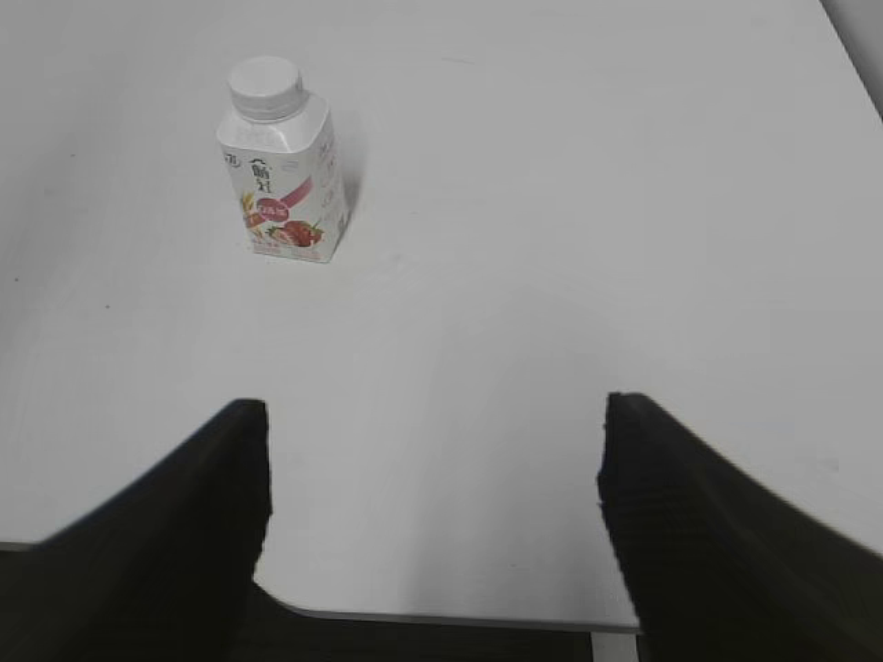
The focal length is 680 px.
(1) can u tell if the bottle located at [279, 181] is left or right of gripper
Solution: left
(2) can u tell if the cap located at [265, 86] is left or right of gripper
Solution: left
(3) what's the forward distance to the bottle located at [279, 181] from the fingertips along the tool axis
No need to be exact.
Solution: 28 centimetres
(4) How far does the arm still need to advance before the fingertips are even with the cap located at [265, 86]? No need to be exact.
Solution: 28 centimetres
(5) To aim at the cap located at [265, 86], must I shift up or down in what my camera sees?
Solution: up
